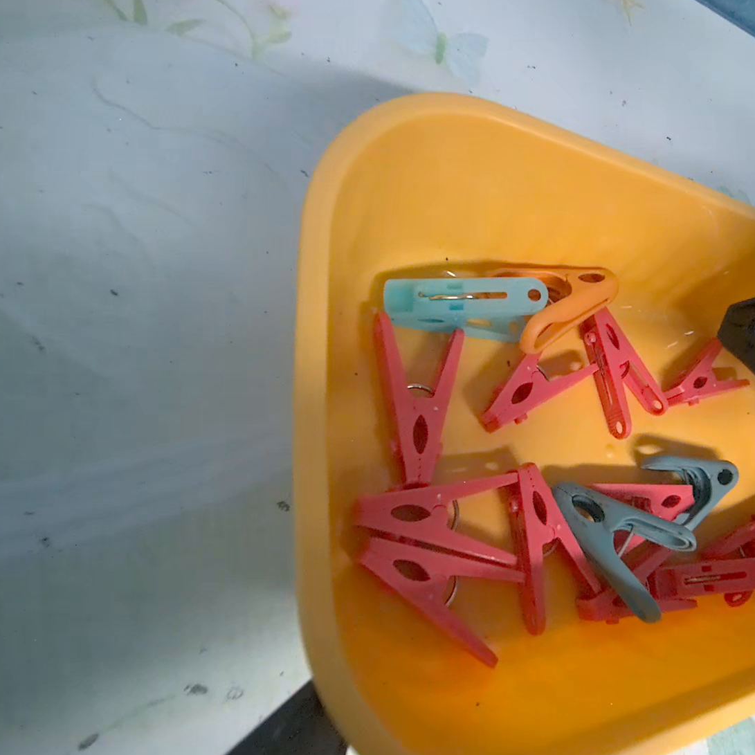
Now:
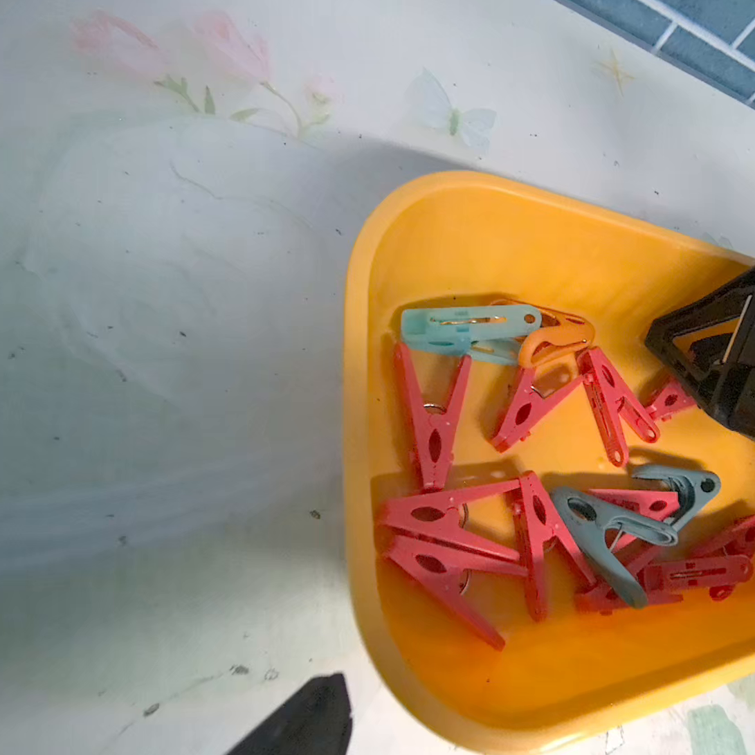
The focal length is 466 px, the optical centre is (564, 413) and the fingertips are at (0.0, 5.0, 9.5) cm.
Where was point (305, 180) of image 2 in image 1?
[262, 111]
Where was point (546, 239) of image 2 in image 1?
[550, 181]
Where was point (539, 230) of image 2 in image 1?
[542, 169]
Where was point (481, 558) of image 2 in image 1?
[472, 562]
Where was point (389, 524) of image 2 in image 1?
[364, 524]
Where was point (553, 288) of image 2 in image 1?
[559, 249]
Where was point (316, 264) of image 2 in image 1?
[278, 211]
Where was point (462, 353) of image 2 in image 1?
[454, 329]
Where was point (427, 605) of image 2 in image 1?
[407, 616]
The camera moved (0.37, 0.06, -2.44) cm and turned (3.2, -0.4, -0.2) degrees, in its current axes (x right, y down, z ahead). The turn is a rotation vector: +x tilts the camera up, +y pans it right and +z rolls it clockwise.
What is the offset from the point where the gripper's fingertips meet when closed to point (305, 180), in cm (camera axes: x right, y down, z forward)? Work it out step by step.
In image 1: (262, 111)
Lens distortion: small
With the camera's turn undone = (262, 111) rotated by (-3.2, 0.4, 0.2) degrees = (278, 147)
Shift in y = 147 − 180 = -33 px
Pixels from centre = 147 − 413 = -266 px
Depth = (focal length × move down − pixels from centre × move ahead) / shift = (466 × 0.06 − (-266) × (-2.44)) / (-33) = (27.96 − 649.04) / (-33) = -621.08 / (-33) = 18.8 cm
Right of the camera ≈ -10.5 cm
Down from the camera ≈ -8.8 cm
From the fingertips = (right, down, depth) − fingertips = (-10.5, -8.8, 18.8) − (0.0, 5.0, 9.5) = (-10.5, -13.8, 9.3) cm
If I closed now, would that point be between the fingertips? no
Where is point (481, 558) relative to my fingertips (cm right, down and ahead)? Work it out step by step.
In image 1: (472, 562)
Lens distortion: small, but non-square pixels can throw off triangulation
Depth ≈ 18.0 cm
Right of the camera ≈ -3.2 cm
Down from the camera ≈ 5.2 cm
From the fingertips = (right, down, depth) − fingertips = (-3.2, 5.2, 18.0) − (0.0, 5.0, 9.5) = (-3.2, 0.2, 8.5) cm
If I closed now, would that point be between the fingertips? no
